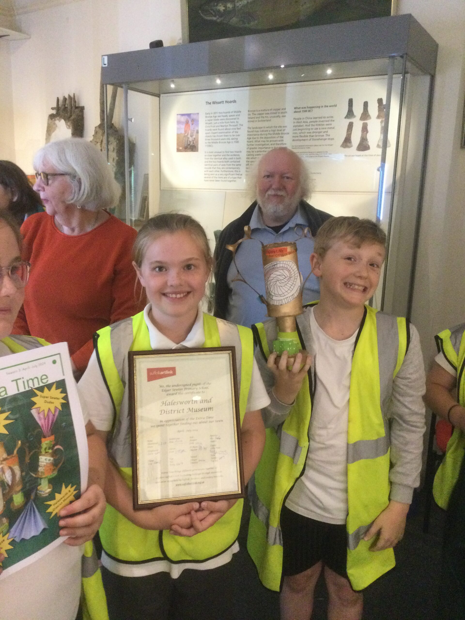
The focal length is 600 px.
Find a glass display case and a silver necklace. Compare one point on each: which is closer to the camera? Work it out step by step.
Glass display case: pixel (293, 109), depth: about 254.1 cm
Silver necklace: pixel (90, 228), depth: about 193.6 cm
Depths: 193.6 < 254.1
Closer to the camera: silver necklace
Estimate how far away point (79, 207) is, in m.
1.921
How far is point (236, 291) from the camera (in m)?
2.239
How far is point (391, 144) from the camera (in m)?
2.301
